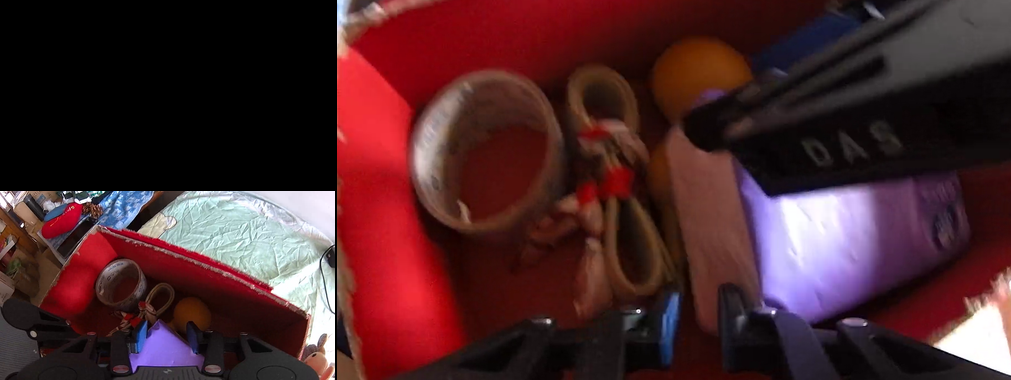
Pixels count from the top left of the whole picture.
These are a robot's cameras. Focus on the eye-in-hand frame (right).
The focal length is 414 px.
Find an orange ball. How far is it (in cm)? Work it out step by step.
Pixel: (699, 65)
Endpoints: (653, 96), (735, 49)
Apparent size = √((735 - 653)² + (96 - 49)²) = 95 px
Real size ≈ 5.2 cm
Depth = focal length × real size / apparent size = 414 × 5.2 / 95 = 22.7 cm
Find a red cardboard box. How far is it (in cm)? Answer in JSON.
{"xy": [390, 211], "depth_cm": 13.2}
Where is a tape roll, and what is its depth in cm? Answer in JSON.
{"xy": [488, 154], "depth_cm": 21.8}
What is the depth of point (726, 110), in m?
0.12
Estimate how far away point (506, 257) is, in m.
0.20
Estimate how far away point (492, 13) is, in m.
0.15
